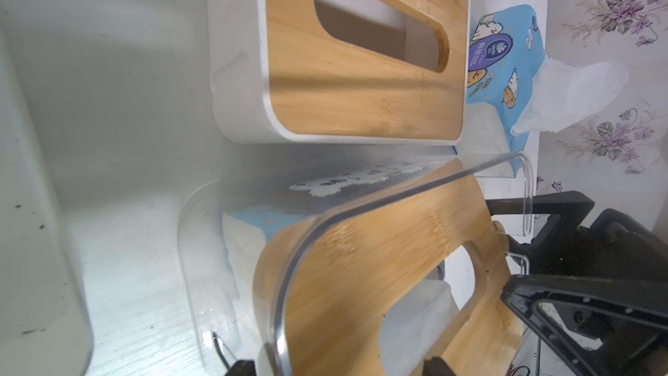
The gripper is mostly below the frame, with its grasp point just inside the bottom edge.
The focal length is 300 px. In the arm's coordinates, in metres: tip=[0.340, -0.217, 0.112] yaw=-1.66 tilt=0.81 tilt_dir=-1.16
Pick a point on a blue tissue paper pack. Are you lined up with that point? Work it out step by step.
Blue tissue paper pack: pixel (507, 45)
Going straight down, the gripper lands at: (341, 372)
Gap right in the image ≈ 0.266 m
Gap up in the image ≈ 0.172 m
Image right, in the arm's axes = (cos(yaw), sin(yaw)) = (cos(-1.66), sin(-1.66)) = (-0.089, -0.996)
Image up, in the arm's axes = (-sin(yaw), cos(yaw)) = (0.996, -0.089)
Move = gap right × image right + gap up × image up = 0.266 × (-0.089, -0.996) + 0.172 × (0.996, -0.089) = (0.148, -0.280) m
Goal = tip + move = (0.340, -0.217) + (0.148, -0.280) = (0.488, -0.497) m
Distance to move = √(0.148² + (-0.280)²) = 0.317 m
Lined up (within 0.02 m)? 0.317 ≥ 0.02, so no
